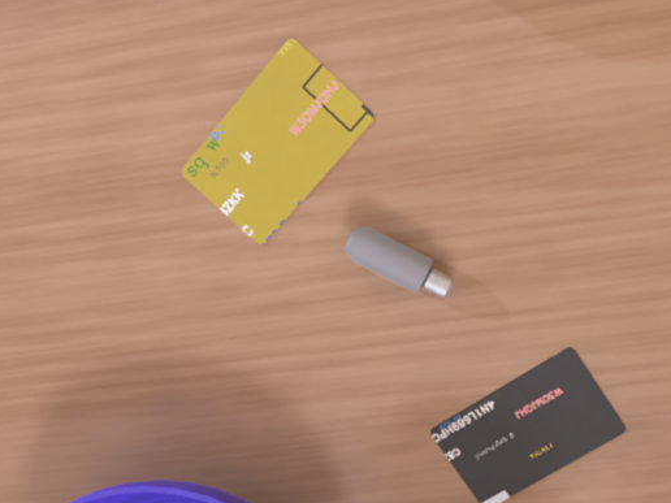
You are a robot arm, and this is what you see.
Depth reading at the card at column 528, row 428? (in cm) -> 35.0 cm
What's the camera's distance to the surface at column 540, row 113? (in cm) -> 32.2 cm
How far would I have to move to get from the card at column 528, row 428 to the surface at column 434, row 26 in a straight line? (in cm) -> 20.2 cm
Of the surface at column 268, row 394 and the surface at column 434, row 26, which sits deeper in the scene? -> the surface at column 268, row 394
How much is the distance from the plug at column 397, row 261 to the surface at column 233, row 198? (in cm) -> 8.8 cm
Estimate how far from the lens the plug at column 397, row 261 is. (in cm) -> 32.9 cm
